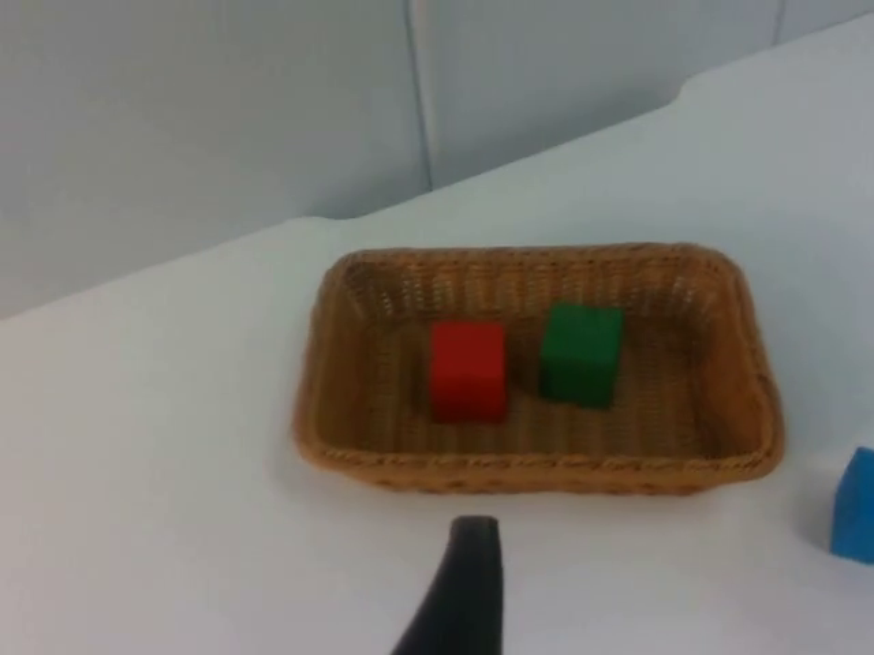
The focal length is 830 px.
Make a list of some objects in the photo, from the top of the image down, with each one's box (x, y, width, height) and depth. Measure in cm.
1. brown wicker basket: [295, 244, 489, 250]; 56.5 cm
2. green block: [539, 304, 84, 104]; 53.7 cm
3. red block: [429, 321, 78, 102]; 53.6 cm

